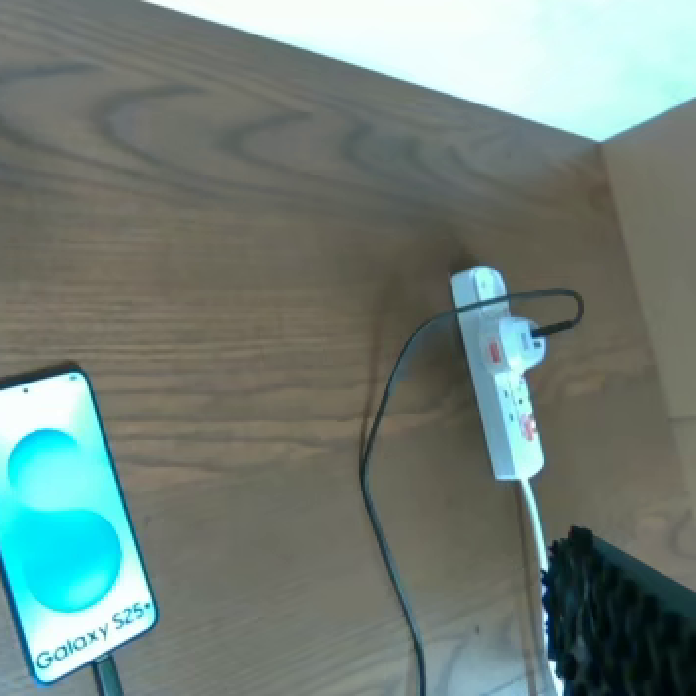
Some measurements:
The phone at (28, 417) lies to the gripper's left.
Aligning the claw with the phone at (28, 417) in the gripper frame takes 129 millimeters left and 120 millimeters down.
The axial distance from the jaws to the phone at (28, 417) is 227 millimeters.
